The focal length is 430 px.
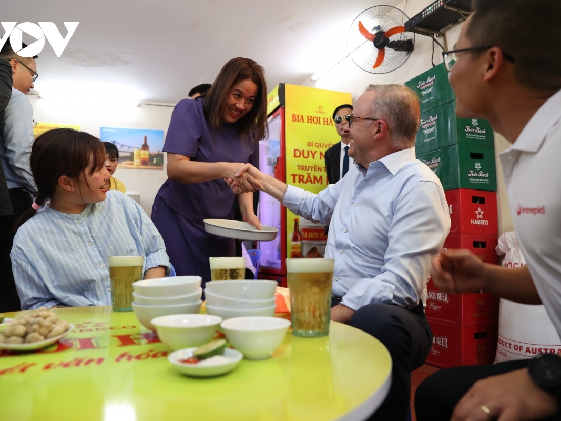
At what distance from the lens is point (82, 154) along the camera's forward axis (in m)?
1.65

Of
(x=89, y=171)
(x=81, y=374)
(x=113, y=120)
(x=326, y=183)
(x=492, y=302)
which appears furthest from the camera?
(x=113, y=120)

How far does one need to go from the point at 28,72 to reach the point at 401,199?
8.58 feet

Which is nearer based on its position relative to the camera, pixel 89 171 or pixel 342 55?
pixel 89 171

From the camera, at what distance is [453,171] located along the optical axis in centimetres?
327

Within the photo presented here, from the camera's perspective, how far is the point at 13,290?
231 centimetres

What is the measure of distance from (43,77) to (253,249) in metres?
4.20

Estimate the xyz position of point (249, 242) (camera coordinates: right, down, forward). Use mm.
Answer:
(-467, 477, 6372)

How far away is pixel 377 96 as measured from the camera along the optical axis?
1.85 metres

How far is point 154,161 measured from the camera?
816 centimetres

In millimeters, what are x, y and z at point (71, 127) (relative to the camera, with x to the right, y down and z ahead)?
(-3752, -1497, 7546)

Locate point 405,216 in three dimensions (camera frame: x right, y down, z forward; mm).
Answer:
(433, 21, 1488)

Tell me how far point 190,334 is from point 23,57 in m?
2.90

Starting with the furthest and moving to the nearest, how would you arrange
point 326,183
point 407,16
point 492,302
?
point 326,183 > point 407,16 > point 492,302

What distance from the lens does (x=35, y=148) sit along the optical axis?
166 centimetres

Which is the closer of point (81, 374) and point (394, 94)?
point (81, 374)

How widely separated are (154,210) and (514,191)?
70.7 inches

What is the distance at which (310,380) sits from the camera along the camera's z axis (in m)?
0.60

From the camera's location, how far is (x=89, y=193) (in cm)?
161

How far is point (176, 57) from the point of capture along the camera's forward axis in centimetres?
584

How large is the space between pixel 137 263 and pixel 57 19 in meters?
4.69

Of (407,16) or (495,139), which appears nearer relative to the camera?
(495,139)

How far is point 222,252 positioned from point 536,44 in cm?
170
